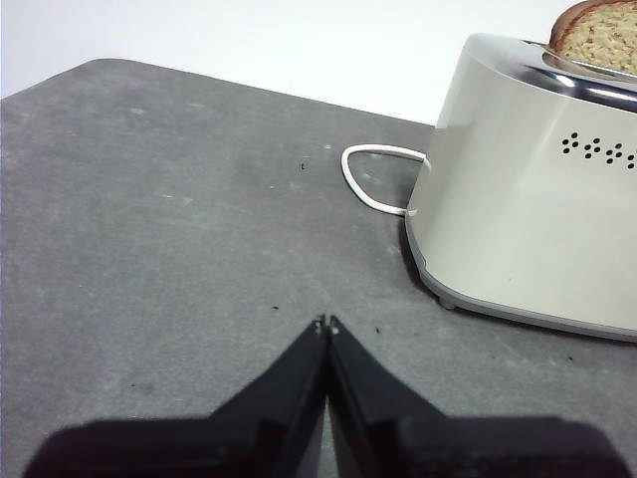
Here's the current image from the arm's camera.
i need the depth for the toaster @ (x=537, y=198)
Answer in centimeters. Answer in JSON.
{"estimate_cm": 28.3}
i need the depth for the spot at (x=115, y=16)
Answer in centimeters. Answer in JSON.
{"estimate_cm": 67.0}
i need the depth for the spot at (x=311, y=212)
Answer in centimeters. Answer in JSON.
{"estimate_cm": 43.2}
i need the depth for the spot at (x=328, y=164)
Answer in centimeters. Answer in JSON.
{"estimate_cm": 53.1}
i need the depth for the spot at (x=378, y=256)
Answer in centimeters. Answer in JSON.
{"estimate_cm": 39.2}
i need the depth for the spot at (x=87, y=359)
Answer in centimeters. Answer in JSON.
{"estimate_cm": 25.1}
